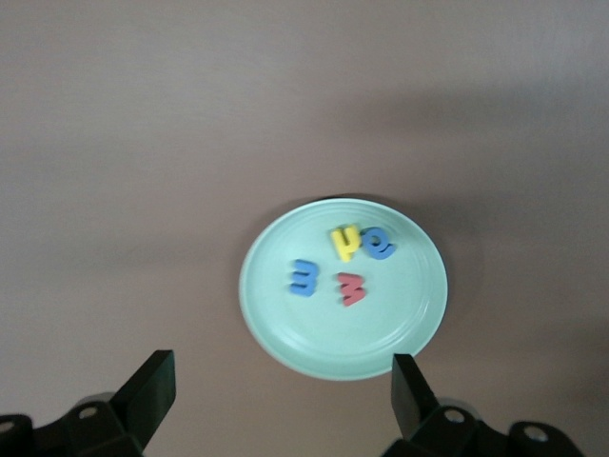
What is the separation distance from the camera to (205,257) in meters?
0.38

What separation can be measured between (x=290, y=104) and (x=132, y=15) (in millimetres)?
151

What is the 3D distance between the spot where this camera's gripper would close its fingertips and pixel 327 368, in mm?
250

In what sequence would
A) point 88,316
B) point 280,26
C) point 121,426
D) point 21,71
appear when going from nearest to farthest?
point 121,426, point 280,26, point 21,71, point 88,316

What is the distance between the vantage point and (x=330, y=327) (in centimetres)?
39.5

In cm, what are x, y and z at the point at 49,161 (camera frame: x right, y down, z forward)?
(-25.1, -6.9, 35.6)

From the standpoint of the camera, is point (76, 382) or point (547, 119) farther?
point (76, 382)

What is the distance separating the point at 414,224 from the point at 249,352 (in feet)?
0.77

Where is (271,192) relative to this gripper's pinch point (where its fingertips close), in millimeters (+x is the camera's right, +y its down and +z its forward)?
(-24, -100, 190)

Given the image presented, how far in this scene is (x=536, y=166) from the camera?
1.081 ft

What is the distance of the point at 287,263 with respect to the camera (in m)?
0.37

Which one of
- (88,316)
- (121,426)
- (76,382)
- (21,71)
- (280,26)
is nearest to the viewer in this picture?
(121,426)

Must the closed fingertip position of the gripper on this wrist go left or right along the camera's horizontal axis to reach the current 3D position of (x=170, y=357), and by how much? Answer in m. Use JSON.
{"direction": "left", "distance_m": 0.045}

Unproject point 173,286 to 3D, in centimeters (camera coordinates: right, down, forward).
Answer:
(-14.4, 5.7, 39.5)

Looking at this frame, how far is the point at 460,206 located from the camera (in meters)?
0.35

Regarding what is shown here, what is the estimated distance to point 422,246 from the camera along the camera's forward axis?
34.5 cm

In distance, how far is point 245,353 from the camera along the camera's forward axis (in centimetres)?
41.9

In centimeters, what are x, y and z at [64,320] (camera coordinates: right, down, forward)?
(-27.9, 10.1, 41.9)

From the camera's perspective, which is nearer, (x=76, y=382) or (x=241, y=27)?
(x=241, y=27)

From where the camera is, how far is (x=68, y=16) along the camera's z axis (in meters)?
0.31

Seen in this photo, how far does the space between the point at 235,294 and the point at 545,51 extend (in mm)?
359

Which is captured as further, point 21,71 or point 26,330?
point 26,330

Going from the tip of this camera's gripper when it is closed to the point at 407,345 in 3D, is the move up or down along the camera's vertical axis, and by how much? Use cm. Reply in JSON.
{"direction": "down", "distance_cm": 5.4}

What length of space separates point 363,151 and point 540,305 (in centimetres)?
24.2

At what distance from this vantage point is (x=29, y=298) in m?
0.41

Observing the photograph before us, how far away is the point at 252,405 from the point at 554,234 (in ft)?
1.24

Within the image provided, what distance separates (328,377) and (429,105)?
11.28 inches
